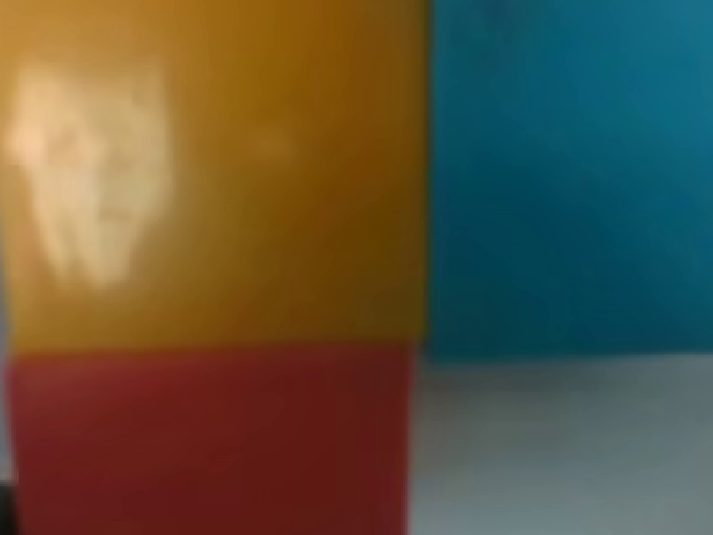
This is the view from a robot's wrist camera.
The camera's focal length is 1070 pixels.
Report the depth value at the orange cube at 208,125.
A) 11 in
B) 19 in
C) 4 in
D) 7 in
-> C) 4 in
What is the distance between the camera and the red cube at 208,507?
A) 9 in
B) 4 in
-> B) 4 in
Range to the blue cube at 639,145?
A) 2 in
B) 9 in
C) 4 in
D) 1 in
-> C) 4 in
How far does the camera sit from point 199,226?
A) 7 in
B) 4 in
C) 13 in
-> B) 4 in
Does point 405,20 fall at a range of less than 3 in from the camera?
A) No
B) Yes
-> A) No
